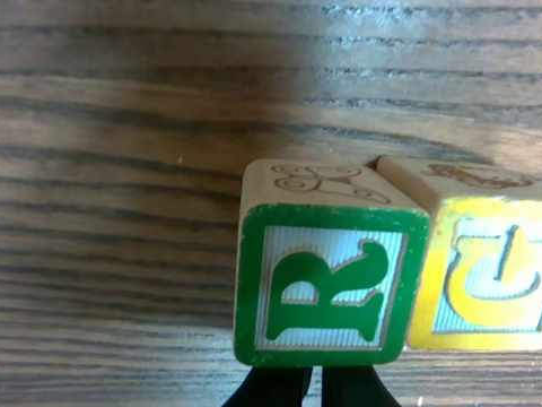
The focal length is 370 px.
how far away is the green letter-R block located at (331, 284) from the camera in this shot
The green letter-R block located at (331, 284) has a depth from the camera of 5.9 cm.
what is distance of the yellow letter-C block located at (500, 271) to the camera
From the viewpoint of this photo, the yellow letter-C block located at (500, 271) is 6.0 cm away.
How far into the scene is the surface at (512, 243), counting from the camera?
The image puts the surface at (512, 243) at a depth of 5.8 cm.
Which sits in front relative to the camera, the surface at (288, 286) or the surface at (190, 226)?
In this photo, of the surface at (288, 286) and the surface at (190, 226), the one closer to the camera is the surface at (288, 286).
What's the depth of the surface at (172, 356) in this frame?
The range from the camera to the surface at (172, 356) is 9.9 cm.
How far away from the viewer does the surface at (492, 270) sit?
The camera depth at the surface at (492, 270) is 6.0 cm.
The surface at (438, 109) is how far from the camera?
From where the picture was taken, the surface at (438, 109) is about 8.0 cm away.
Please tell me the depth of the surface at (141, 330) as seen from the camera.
From the lens, the surface at (141, 330) is about 9.6 cm away.
